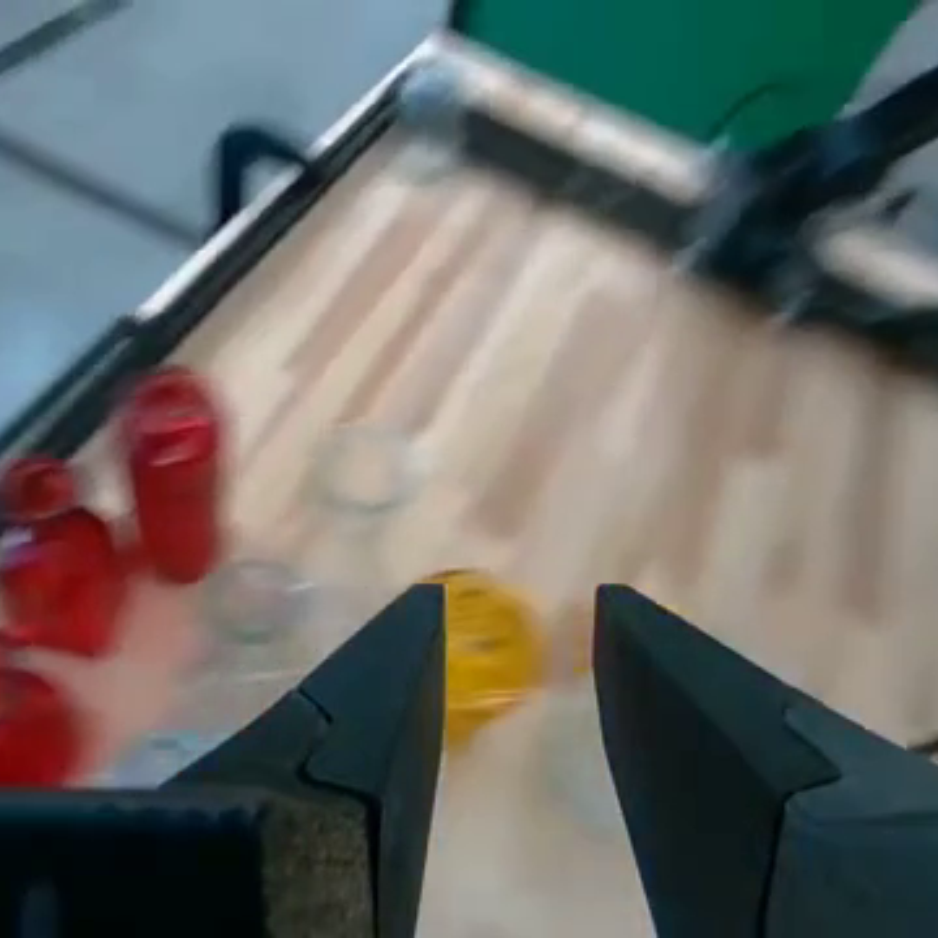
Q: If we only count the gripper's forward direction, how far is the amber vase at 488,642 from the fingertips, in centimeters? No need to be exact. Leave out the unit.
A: 23
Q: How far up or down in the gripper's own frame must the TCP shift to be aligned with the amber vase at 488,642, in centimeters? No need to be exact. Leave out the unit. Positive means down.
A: 14
